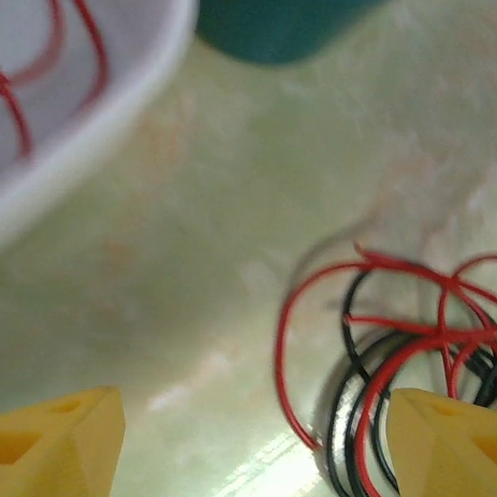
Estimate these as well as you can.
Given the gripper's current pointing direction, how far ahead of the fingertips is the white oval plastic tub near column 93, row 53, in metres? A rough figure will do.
0.11 metres
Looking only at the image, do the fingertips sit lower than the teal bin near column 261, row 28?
Yes
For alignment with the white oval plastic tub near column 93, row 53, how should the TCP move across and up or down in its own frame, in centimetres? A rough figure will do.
Left by 6 centimetres and up by 6 centimetres
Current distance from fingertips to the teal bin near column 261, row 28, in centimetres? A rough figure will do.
12 centimetres
